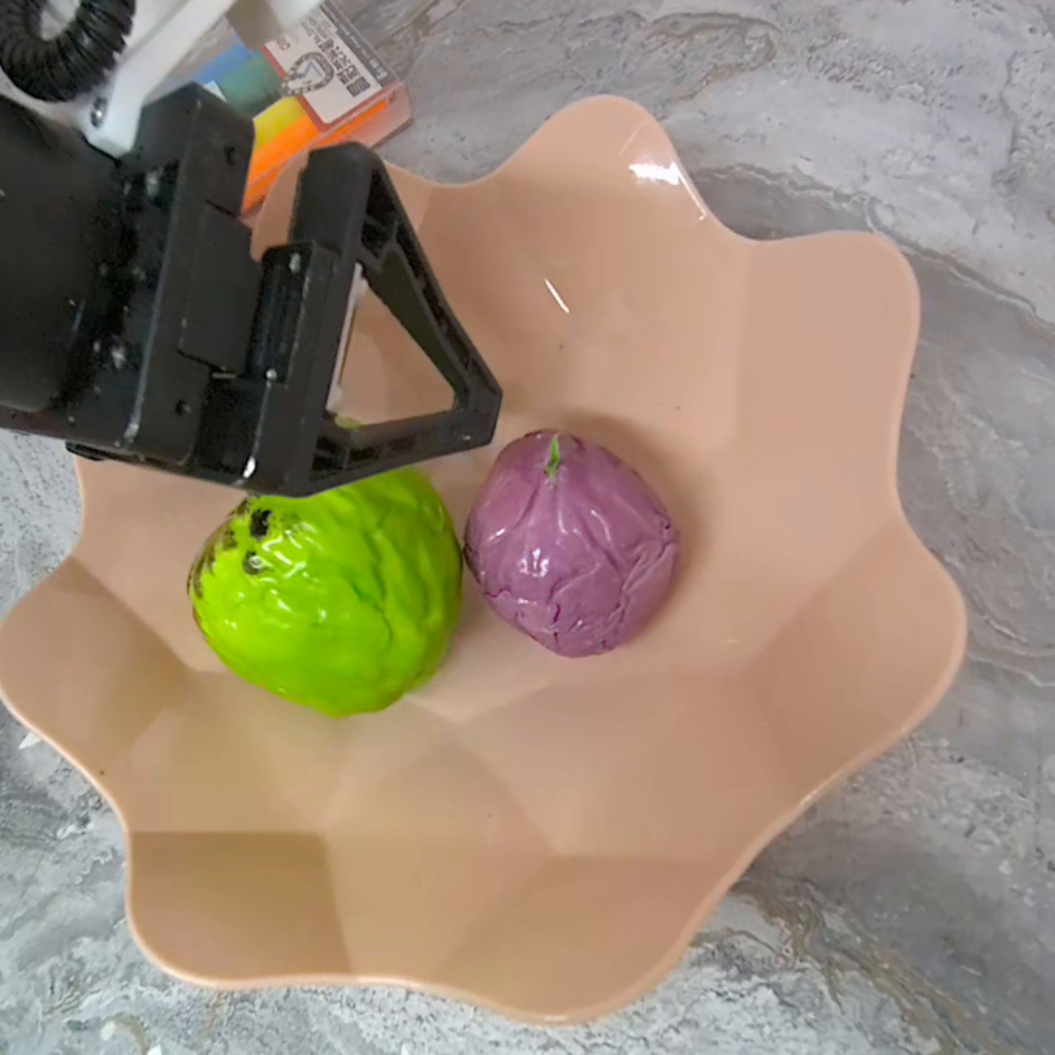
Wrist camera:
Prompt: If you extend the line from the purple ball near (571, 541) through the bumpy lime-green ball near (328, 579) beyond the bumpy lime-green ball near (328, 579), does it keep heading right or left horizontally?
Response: left

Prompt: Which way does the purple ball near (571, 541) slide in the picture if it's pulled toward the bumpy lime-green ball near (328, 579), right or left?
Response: left

